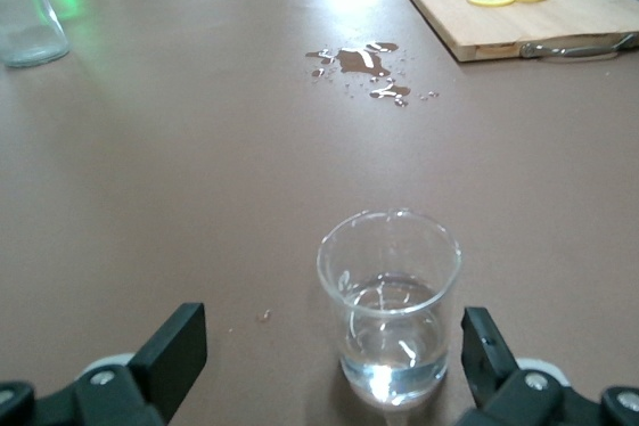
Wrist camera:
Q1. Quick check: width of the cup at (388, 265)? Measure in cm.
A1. I'd put it at 5.2 cm.

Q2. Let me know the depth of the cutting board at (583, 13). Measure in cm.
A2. Roughly 47.8 cm.

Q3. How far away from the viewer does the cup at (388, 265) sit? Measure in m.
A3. Estimated at 0.218 m.

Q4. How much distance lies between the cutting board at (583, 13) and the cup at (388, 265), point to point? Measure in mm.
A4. That's roughly 403 mm.

